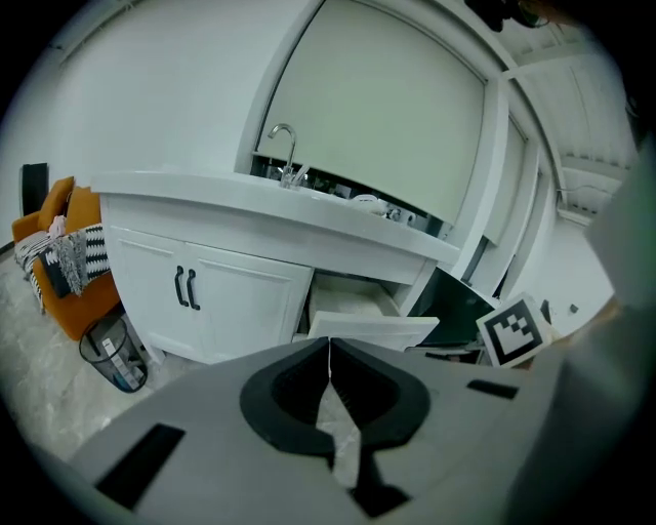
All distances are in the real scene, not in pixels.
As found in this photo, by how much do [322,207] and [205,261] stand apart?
28.3 centimetres

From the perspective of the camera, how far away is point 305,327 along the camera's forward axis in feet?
1.47

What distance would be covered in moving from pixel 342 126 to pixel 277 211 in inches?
33.91

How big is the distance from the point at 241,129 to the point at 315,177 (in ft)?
1.72

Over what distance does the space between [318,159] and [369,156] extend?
0.31 m

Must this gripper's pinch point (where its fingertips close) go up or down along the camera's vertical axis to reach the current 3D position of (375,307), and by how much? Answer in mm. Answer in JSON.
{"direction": "down", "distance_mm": 95}

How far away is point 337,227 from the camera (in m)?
0.27

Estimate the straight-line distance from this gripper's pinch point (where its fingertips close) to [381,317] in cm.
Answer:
19.2

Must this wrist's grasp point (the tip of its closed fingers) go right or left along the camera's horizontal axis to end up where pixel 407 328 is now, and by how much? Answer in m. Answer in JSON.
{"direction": "right", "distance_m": 0.157}

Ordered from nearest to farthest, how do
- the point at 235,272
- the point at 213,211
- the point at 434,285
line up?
the point at 213,211 → the point at 235,272 → the point at 434,285

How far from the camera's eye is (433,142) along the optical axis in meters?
0.80

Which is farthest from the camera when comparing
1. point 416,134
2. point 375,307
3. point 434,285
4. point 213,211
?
point 416,134

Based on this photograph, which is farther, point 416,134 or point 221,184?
point 416,134

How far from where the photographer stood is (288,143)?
0.73 meters

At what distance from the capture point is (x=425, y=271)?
0.40 meters

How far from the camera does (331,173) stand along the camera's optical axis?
2.789ft

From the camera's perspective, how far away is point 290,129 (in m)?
0.48

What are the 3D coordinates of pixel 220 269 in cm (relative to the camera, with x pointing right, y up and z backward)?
(-24.0, -1.5, -30.8)

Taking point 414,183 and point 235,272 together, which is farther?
point 414,183

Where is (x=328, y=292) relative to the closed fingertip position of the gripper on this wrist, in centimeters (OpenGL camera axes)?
(-0.5, -4.3, -37.7)

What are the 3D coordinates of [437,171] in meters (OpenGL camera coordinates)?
(0.798, 0.663, -0.896)

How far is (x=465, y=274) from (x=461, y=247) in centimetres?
105.7

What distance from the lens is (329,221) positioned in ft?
0.87

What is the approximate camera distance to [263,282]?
33.8 centimetres

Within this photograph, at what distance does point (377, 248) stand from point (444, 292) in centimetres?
54.3

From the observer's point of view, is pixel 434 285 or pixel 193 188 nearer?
pixel 193 188

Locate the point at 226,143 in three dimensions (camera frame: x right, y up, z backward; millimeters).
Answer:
(-468, 552, -532)
